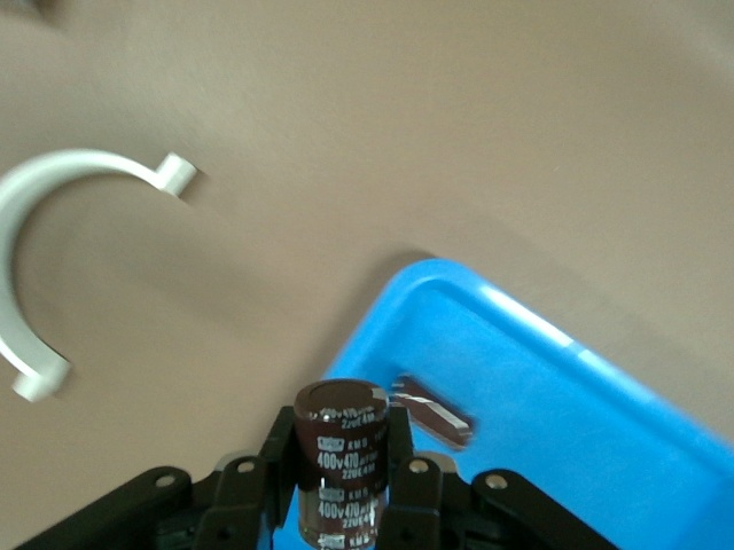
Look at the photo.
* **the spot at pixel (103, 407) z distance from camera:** 13 inches.
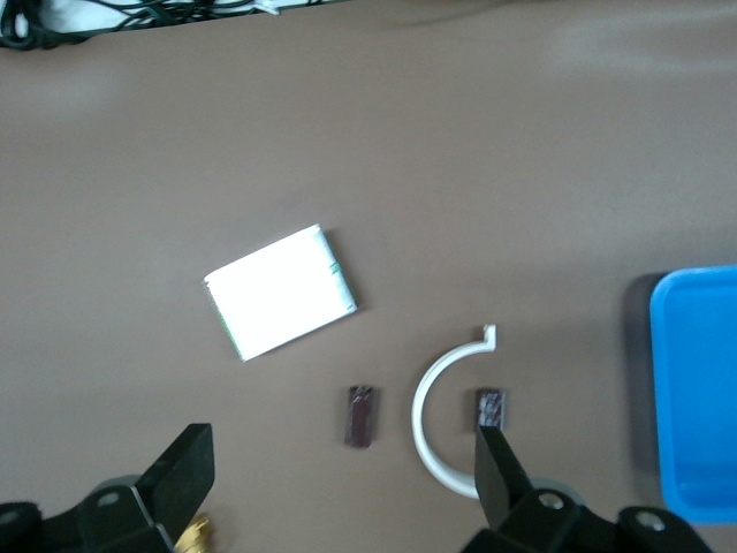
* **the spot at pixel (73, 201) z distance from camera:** 20 inches.
